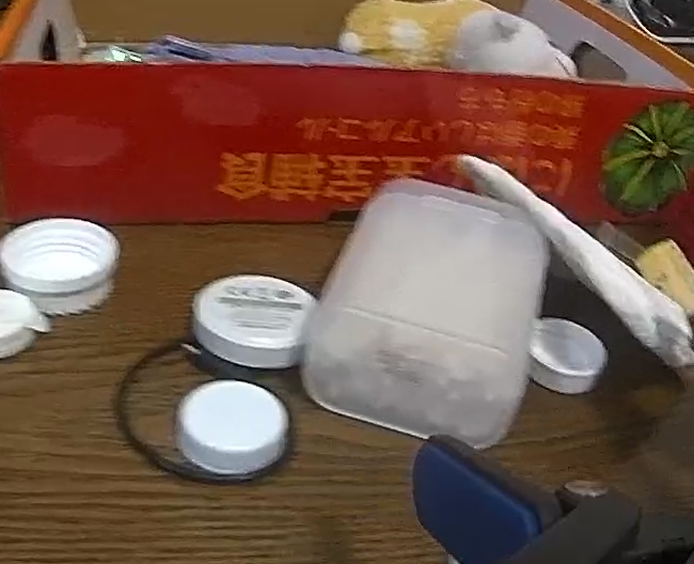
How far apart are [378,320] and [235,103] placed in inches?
4.56

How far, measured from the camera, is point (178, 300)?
276 millimetres

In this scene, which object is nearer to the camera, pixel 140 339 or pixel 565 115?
pixel 140 339

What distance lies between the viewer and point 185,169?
30.3 cm

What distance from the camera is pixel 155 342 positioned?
0.840 feet

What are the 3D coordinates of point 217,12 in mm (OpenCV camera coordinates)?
(-80, -175, 491)

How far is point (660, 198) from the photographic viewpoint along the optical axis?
36.6cm

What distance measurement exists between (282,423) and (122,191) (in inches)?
5.19

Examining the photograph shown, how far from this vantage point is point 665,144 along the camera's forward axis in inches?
13.71

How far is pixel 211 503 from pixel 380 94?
0.559ft

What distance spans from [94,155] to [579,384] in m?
0.196

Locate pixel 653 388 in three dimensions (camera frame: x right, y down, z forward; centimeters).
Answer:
(11.2, 3.8, 27.0)

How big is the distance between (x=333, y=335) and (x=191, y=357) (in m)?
0.054

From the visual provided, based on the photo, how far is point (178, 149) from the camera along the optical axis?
297 mm

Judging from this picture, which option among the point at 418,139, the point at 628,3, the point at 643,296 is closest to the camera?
the point at 643,296

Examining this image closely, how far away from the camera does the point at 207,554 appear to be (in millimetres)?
190

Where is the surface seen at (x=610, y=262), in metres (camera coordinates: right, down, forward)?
(0.086, -0.006, 0.250)

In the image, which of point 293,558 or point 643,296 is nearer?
point 293,558

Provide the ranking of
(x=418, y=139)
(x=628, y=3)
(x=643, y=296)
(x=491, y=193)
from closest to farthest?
(x=643, y=296) < (x=491, y=193) < (x=418, y=139) < (x=628, y=3)

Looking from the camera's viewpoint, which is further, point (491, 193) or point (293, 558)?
point (491, 193)

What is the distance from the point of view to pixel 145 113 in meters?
0.286

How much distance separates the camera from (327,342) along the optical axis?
0.226 m

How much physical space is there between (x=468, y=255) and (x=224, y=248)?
10.5 centimetres
